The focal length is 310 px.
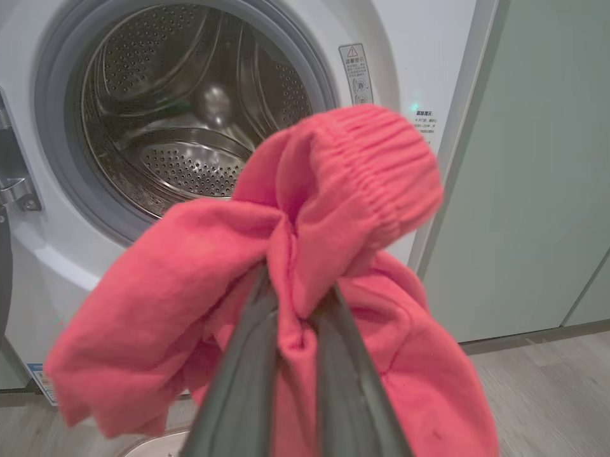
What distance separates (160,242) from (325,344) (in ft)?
0.187

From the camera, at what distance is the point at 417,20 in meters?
0.310

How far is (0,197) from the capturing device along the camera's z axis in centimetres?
31.8

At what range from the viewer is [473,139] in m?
0.398

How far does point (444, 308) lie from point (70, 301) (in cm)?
59.0

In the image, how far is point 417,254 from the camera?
49.8cm

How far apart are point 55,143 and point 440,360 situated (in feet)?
1.352

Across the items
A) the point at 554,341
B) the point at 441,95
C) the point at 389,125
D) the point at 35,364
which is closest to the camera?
the point at 389,125

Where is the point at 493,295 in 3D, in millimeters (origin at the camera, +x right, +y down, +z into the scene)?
(349, 124, 579)

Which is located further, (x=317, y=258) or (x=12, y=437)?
(x=12, y=437)

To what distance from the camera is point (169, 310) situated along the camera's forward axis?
9.3cm

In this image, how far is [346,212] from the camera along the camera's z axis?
0.079 metres

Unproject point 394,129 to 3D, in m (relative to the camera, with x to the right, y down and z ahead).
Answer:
(0.023, -0.026, 0.081)

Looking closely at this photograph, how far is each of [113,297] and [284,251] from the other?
0.173ft

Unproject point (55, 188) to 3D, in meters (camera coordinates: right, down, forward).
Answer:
(-0.288, -0.047, 0.355)

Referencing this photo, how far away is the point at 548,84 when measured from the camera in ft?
1.244

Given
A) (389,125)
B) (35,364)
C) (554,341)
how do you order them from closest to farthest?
1. (389,125)
2. (35,364)
3. (554,341)

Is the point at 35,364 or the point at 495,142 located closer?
the point at 495,142

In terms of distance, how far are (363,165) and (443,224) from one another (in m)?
0.431

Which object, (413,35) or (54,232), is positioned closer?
(413,35)

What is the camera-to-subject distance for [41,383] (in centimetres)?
50.6

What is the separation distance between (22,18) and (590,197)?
0.782m

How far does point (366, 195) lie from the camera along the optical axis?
0.077 m
